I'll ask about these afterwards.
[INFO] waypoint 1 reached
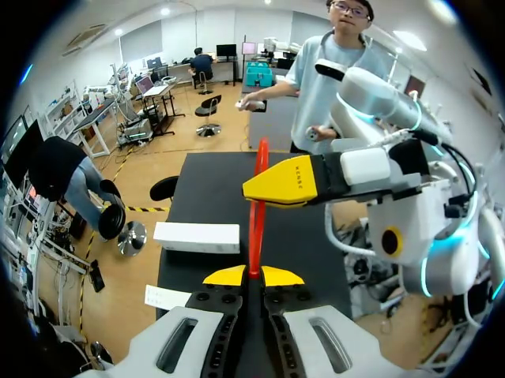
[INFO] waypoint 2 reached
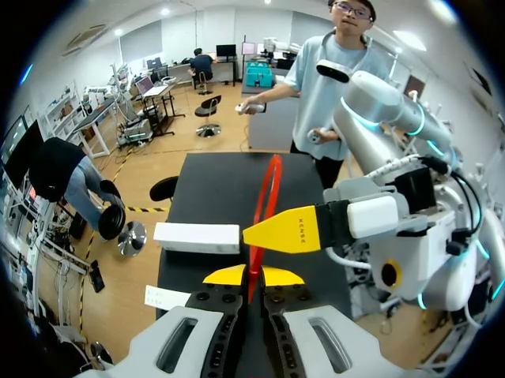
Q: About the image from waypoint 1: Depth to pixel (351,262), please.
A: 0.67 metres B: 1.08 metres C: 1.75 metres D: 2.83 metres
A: B: 1.08 metres
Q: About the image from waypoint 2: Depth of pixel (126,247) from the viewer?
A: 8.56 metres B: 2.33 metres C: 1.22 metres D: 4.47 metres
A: C: 1.22 metres
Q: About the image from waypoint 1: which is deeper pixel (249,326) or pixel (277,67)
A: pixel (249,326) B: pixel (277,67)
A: B: pixel (277,67)
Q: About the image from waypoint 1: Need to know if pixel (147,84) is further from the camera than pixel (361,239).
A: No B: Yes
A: B: Yes
